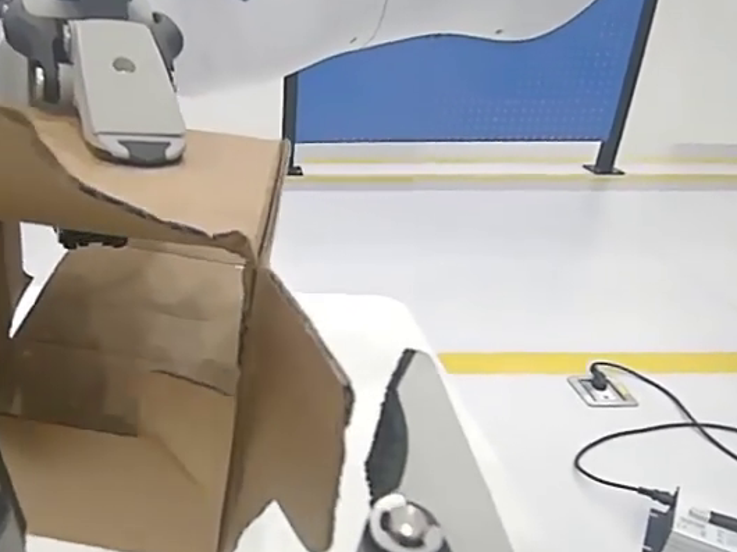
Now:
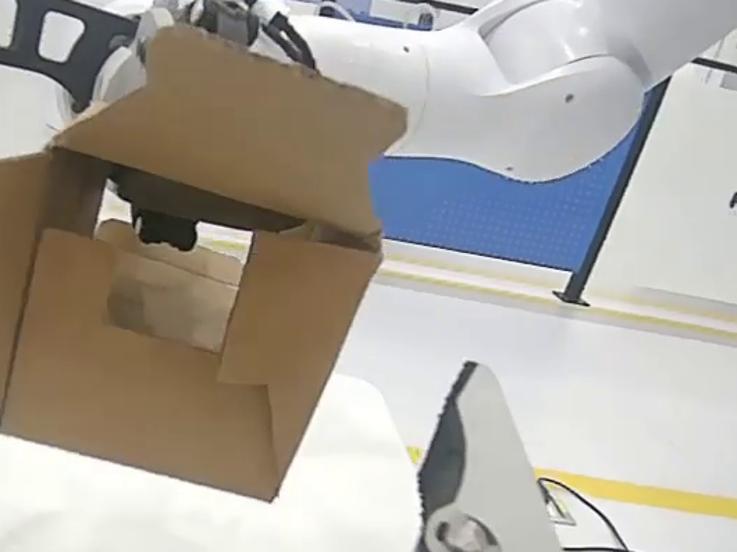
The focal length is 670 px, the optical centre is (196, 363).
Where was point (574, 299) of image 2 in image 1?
[607, 170]
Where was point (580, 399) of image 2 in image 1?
[627, 275]
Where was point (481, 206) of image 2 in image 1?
[494, 90]
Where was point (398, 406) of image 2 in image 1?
[435, 314]
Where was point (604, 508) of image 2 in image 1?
[666, 383]
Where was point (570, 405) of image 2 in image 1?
[617, 282]
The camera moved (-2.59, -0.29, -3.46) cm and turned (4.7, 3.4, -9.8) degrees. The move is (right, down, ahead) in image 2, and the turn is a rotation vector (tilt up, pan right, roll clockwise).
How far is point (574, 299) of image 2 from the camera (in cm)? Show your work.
Match in image 1: (607, 170)
Lens distortion: too large to triangulate
Depth by eye ≈ 321.6 cm
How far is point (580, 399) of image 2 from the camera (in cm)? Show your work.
Match in image 1: (627, 275)
Lens distortion: too large to triangulate
Depth by eye ≈ 222.9 cm
